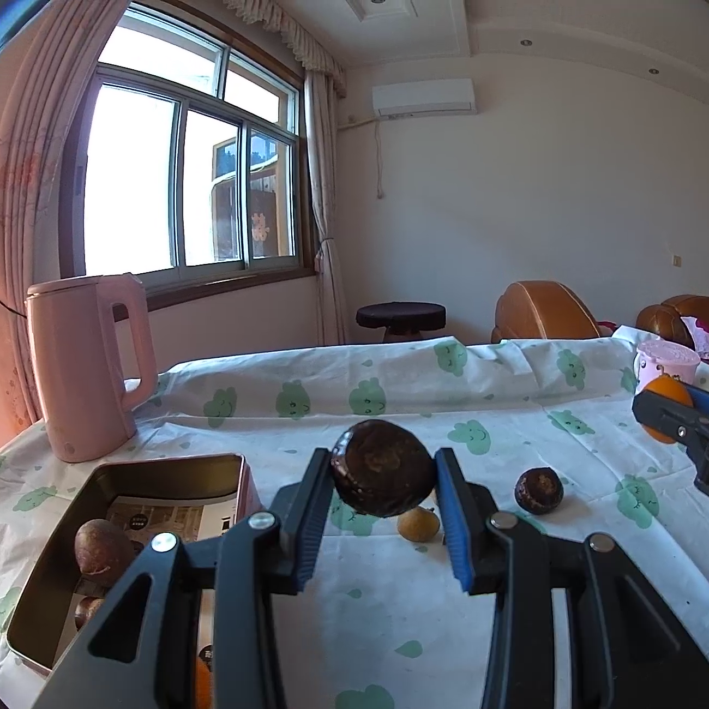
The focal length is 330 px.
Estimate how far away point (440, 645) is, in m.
0.129
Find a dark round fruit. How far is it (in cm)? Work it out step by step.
Location: (382, 468)
Edges: (353, 426), (407, 510)
Size in the image = √((407 - 353)² + (510 - 426)²) = 100 px
True size ≈ 3.4 cm
Distance from the camera = focal length × true size / size in the image = 330 × 3.4 / 100 = 11.2 cm
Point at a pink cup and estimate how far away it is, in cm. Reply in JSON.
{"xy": [658, 358], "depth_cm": 31.8}
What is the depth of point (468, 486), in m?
0.093
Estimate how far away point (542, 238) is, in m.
2.157
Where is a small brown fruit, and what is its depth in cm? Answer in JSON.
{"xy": [418, 525], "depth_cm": 19.9}
